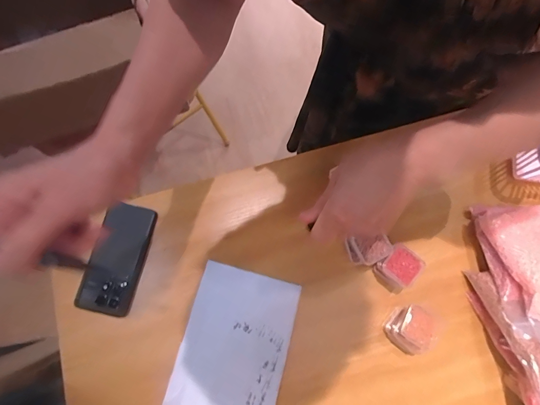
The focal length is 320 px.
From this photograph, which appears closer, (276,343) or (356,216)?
(356,216)

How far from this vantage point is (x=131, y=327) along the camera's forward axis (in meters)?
0.45

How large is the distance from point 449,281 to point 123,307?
0.48m

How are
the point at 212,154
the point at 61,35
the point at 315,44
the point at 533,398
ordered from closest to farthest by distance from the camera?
the point at 533,398 < the point at 61,35 < the point at 212,154 < the point at 315,44

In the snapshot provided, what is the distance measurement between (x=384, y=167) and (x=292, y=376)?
1.047 ft

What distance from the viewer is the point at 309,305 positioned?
0.46 m

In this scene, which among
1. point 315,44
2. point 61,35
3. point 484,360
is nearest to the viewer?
point 484,360

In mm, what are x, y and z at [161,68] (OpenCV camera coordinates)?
(-98, -120, 284)

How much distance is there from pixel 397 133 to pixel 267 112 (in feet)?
3.13

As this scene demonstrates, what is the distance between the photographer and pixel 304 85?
4.664ft

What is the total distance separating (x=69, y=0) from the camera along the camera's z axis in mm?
886

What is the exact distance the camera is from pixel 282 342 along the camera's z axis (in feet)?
1.45

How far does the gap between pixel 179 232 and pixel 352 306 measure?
286mm

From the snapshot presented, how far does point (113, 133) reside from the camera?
0.852 feet

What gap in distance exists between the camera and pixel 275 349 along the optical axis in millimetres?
441

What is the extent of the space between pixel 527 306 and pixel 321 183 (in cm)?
31.1

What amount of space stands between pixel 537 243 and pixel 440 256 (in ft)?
0.38

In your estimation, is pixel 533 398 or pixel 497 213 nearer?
pixel 533 398

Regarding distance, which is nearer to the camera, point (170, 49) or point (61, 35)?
point (170, 49)

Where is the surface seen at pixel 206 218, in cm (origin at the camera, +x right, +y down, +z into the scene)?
(-9.8, 2.4, 49.2)

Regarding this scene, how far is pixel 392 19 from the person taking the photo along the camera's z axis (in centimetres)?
27.3

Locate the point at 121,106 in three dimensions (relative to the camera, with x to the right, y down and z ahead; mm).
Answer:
(-127, -82, 271)

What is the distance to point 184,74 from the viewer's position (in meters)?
0.30
